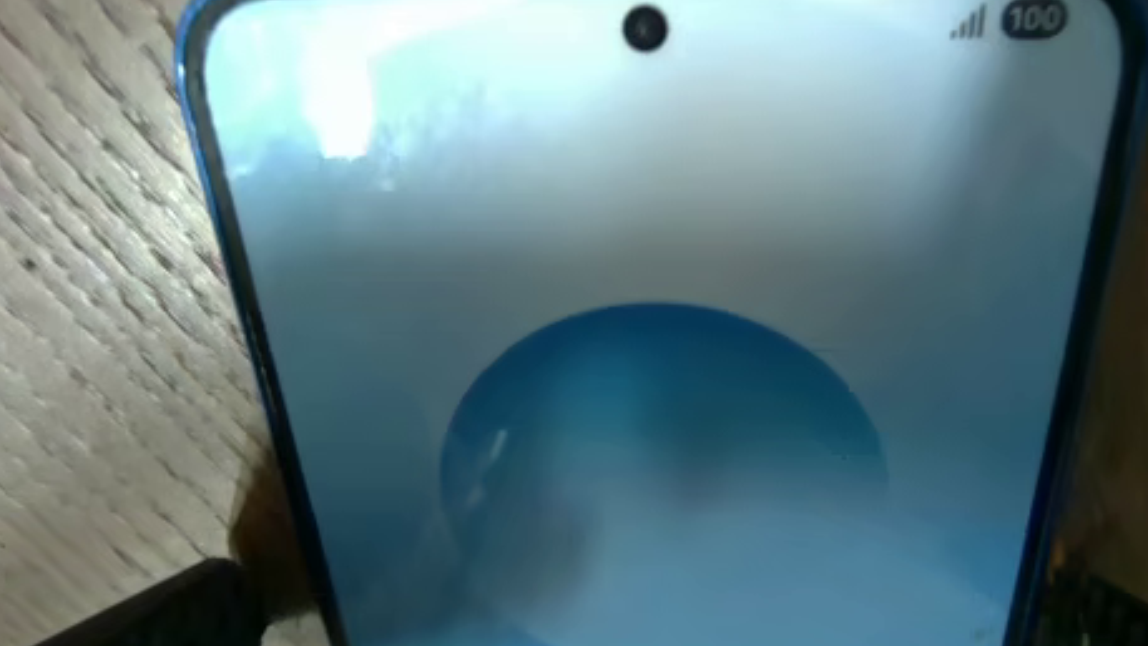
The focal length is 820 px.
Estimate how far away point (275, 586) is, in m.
0.10
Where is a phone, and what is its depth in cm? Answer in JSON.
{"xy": [666, 209], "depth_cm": 6.9}
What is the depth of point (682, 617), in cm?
8.8
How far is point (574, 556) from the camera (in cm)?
8.5
